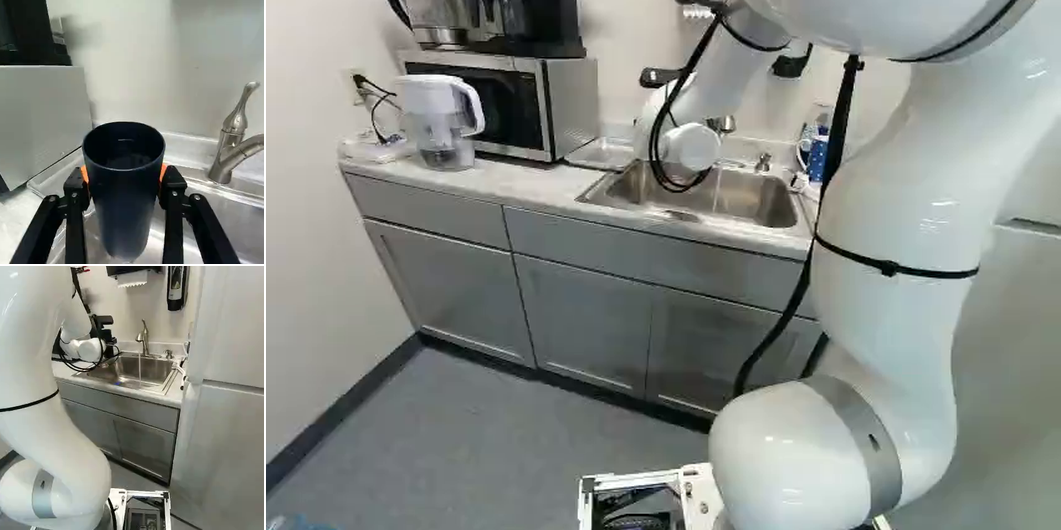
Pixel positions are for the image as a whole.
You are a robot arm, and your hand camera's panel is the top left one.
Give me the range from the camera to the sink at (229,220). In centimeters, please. Close to 36.2 centimeters.
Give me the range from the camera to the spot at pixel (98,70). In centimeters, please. Close to 53.5 centimeters.
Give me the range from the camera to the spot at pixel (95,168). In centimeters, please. Close to 9.1 centimeters.
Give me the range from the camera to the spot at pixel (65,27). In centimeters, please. Close to 51.9 centimeters.
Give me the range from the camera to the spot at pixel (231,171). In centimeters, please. Close to 34.2 centimeters.
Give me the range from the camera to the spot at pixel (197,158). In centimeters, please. Close to 47.3 centimeters.
